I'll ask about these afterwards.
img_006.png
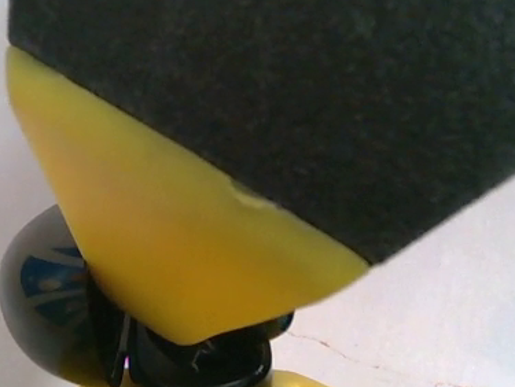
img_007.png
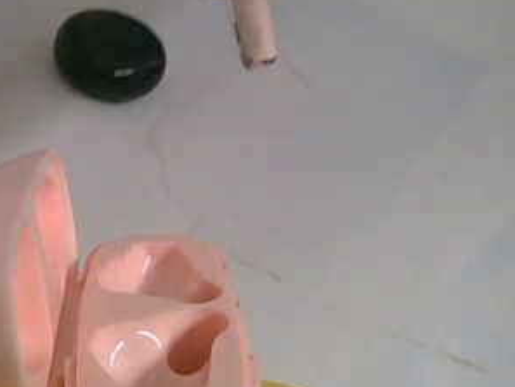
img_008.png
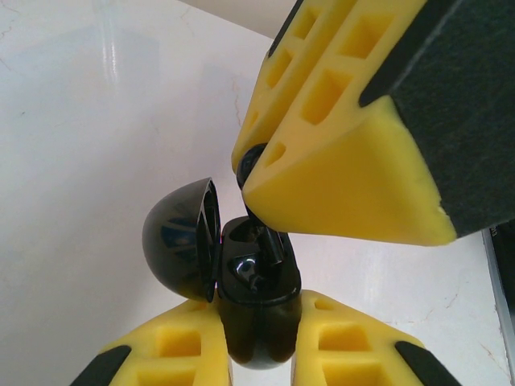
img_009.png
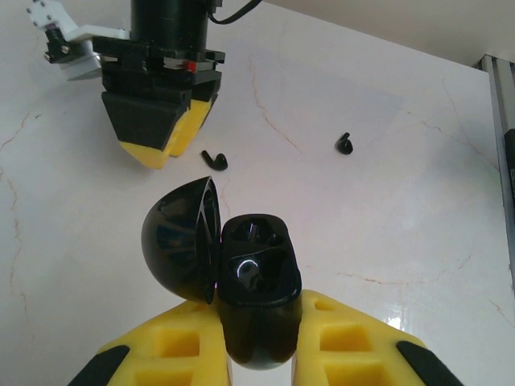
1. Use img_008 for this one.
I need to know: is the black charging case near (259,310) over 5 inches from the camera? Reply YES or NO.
NO
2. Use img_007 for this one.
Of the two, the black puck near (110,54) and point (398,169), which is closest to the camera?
the black puck near (110,54)
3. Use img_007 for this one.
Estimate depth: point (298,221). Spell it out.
eleven inches
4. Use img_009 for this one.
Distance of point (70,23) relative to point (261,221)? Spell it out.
ten inches
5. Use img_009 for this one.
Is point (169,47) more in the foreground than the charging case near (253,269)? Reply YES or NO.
NO
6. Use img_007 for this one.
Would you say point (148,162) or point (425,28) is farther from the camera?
point (425,28)
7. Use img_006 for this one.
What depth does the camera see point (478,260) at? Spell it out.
eleven inches
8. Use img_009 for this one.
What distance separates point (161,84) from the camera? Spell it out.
nine inches
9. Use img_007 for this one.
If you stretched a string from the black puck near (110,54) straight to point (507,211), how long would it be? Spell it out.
eight inches
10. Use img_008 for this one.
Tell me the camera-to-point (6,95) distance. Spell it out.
twelve inches
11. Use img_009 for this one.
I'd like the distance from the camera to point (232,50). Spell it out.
seventeen inches
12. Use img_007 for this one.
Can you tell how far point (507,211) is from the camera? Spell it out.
thirteen inches
